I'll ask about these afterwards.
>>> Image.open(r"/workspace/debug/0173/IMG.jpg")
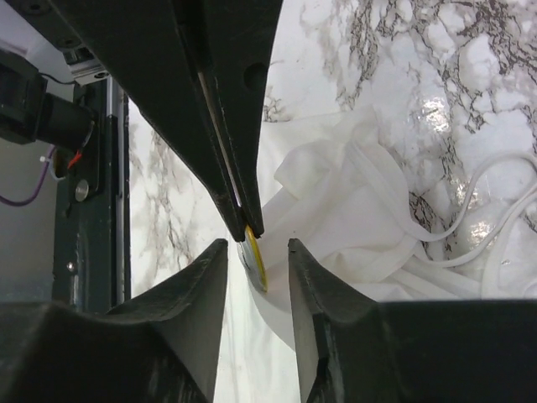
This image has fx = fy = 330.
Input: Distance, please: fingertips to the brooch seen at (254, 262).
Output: 0.7 centimeters
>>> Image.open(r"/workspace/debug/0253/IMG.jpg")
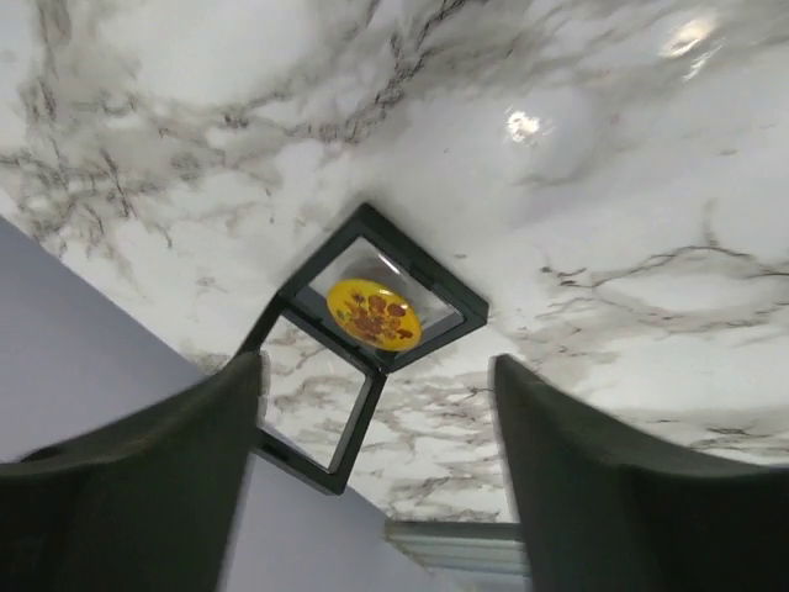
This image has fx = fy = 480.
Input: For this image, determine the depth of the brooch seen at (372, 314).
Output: 20.8 centimeters
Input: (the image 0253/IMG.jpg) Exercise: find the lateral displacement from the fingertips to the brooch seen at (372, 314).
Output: 0.4 centimeters left
